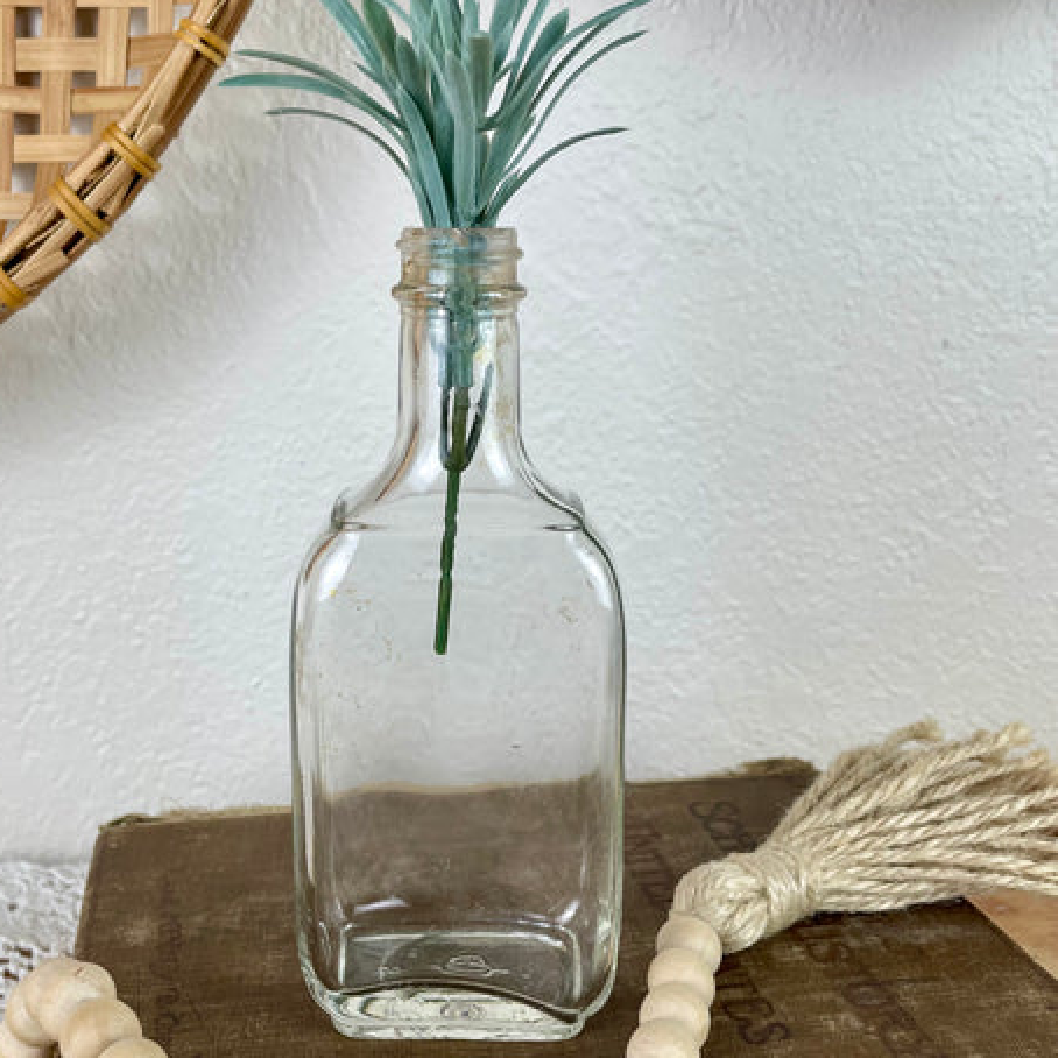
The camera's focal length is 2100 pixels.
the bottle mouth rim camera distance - 45 cm
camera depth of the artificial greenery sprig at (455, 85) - 43 cm
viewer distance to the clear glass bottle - 48 cm
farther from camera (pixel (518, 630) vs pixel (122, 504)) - pixel (122, 504)
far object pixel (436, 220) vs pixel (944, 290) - pixel (944, 290)
